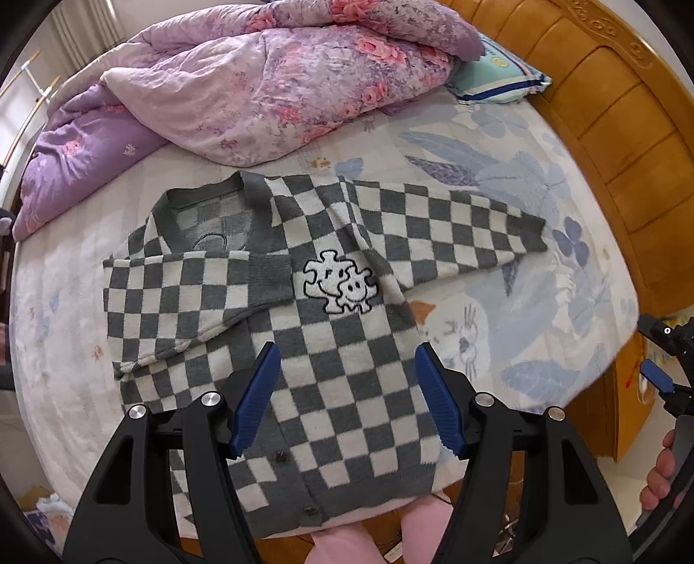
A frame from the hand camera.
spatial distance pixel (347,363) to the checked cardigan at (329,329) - 61 millimeters
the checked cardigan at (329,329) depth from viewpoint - 416 millimeters
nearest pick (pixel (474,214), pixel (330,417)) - pixel (330,417)
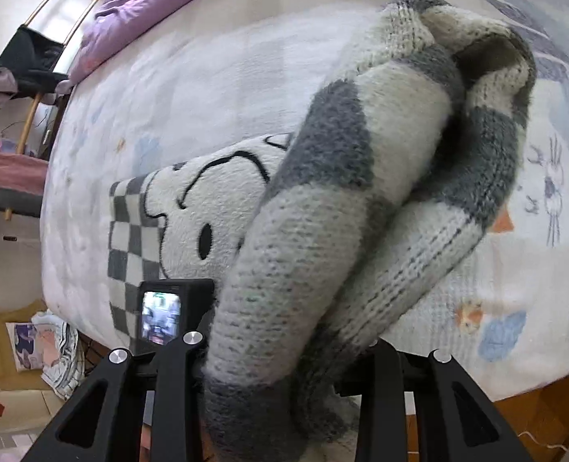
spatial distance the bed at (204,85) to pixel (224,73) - 44 millimeters
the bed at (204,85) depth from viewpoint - 380 millimeters
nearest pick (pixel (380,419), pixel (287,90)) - pixel (380,419)
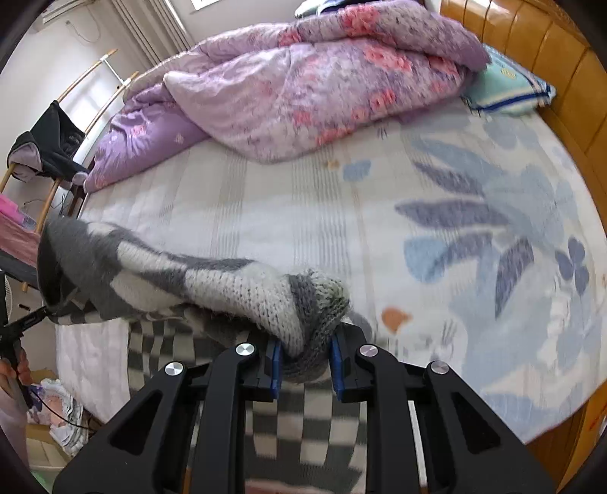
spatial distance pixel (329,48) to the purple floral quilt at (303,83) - 174 millimeters
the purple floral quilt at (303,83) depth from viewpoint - 495 millimeters
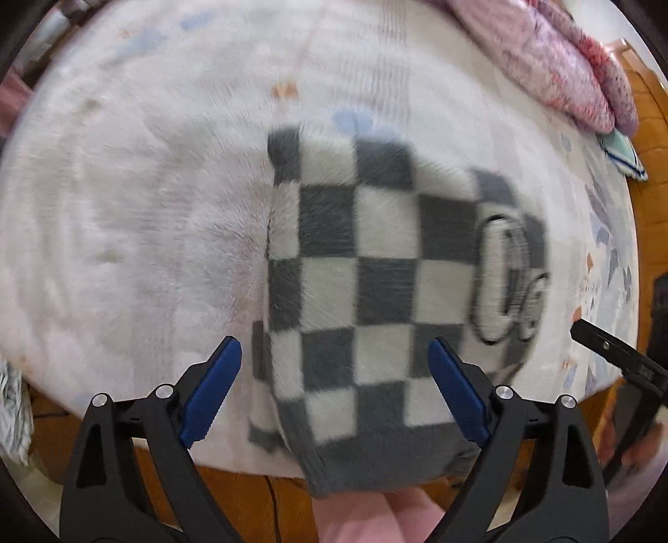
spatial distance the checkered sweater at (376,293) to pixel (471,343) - 83 millimeters
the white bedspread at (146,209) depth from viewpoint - 207 millimeters
